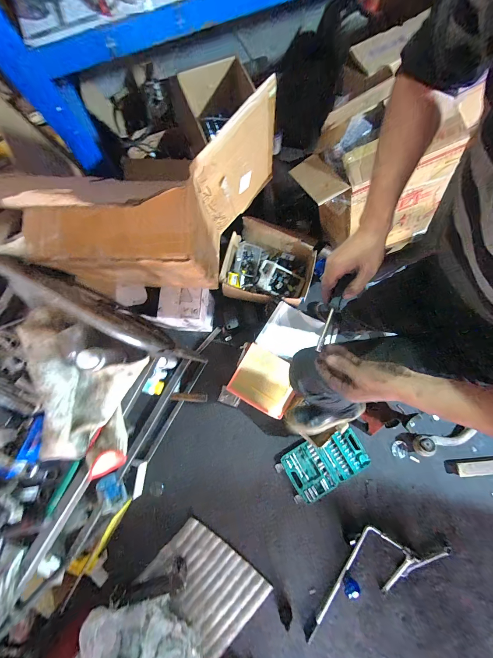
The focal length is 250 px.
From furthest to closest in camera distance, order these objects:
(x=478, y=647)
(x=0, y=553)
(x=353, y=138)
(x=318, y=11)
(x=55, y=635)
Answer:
(x=318, y=11) → (x=478, y=647) → (x=55, y=635) → (x=353, y=138) → (x=0, y=553)

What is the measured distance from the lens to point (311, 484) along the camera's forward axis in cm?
122.9

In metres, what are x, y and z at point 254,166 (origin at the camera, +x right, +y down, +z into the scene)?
(0.030, -0.597, 0.914)

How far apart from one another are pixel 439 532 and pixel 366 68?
82.74 inches

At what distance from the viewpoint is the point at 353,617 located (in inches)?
45.79

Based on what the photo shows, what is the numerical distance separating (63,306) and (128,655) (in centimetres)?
161.1

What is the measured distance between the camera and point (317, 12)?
55.98 inches

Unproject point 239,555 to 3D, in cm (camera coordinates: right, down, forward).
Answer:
(-3.6, 112.0, 122.8)

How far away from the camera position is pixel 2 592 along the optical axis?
50.9cm

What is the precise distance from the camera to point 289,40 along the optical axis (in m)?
1.481

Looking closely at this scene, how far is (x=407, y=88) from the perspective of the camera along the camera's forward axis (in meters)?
0.336

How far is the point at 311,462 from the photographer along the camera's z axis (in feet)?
4.120

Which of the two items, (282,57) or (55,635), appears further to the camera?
(282,57)

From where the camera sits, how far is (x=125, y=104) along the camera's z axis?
1354 mm

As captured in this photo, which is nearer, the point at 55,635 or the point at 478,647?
the point at 55,635

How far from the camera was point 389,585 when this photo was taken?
116.1 cm

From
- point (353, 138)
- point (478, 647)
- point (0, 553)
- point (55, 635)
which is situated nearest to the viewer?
point (0, 553)

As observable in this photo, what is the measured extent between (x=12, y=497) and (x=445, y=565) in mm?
1767

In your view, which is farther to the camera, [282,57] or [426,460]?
[282,57]

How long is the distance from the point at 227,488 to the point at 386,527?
2.637 feet

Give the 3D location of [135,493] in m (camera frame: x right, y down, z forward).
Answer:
(-0.475, 0.705, 1.068)

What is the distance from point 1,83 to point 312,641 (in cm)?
247.5

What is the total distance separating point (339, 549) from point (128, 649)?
3.412ft
